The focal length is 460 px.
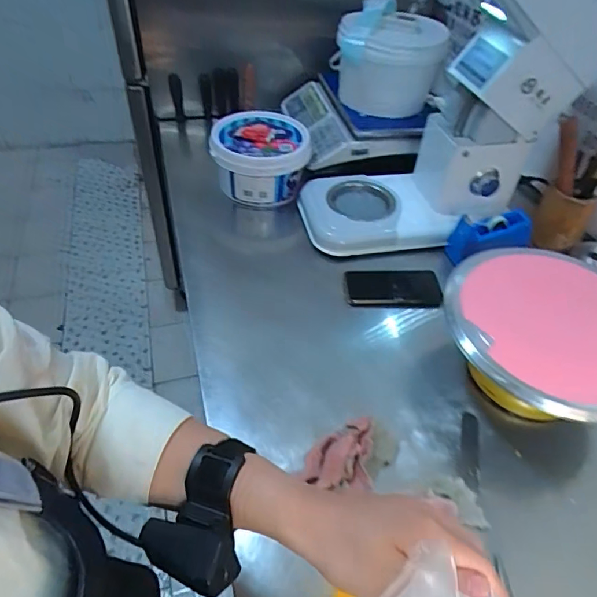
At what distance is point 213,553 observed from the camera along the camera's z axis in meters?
0.30

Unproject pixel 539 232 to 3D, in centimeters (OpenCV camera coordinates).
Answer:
(45.6, -12.5, 87.5)

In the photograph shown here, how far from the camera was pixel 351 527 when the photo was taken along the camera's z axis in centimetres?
29.0

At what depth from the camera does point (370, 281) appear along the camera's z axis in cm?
83.5

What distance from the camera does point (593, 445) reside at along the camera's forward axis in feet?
2.74

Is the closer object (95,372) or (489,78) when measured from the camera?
(95,372)

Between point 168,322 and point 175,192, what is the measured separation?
0.60m

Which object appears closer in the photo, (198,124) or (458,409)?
(458,409)

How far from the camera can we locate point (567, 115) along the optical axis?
0.80 m

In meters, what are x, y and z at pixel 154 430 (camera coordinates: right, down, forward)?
(-0.111, 0.101, 0.355)

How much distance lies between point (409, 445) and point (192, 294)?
1.403 feet

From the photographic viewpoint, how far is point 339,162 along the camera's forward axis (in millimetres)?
1019

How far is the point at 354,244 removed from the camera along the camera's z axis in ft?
2.81

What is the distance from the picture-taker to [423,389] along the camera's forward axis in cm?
73.1

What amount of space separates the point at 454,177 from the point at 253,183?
0.39 metres

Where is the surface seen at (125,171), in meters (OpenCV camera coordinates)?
(-0.809, -0.593, 2.161)

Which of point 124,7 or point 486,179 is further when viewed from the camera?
point 124,7

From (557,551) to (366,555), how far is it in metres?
0.79

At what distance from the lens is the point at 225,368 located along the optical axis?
0.71 m

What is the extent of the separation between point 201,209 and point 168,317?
0.63 m

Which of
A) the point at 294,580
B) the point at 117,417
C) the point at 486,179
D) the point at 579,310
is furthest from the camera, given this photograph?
the point at 486,179

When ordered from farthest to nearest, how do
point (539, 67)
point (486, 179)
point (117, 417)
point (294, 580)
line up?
point (486, 179)
point (539, 67)
point (294, 580)
point (117, 417)

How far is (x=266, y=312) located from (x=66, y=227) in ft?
5.00
